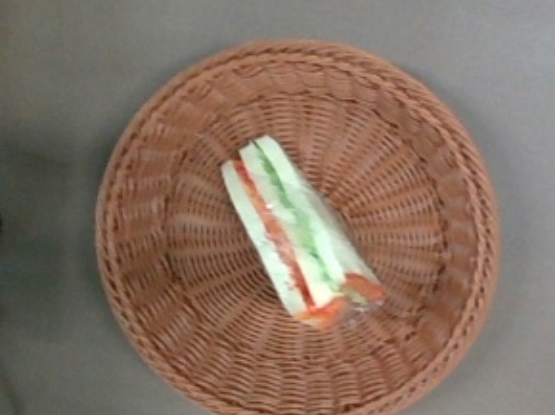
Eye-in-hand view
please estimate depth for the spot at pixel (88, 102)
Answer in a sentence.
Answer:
The distance between the lens and the spot at pixel (88, 102) is 608mm.
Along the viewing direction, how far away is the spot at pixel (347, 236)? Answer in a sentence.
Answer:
In this image, the depth of the spot at pixel (347, 236) is roughly 569mm.
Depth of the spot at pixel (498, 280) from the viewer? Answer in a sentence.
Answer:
Seen from the camera, the spot at pixel (498, 280) lies at a depth of 579mm.
